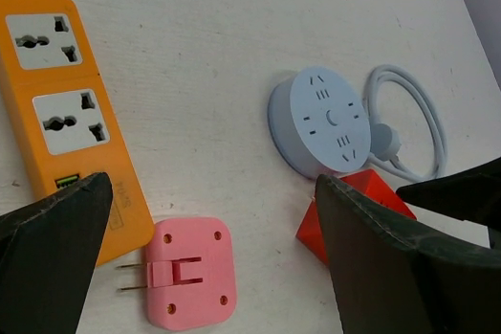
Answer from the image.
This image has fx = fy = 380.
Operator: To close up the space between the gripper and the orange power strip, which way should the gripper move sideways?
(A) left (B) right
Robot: (A) left
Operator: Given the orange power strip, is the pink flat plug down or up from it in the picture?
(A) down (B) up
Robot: (A) down
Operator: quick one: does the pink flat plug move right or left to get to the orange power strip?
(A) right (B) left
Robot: (B) left
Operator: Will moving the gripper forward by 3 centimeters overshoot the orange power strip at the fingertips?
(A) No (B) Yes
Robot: (A) No
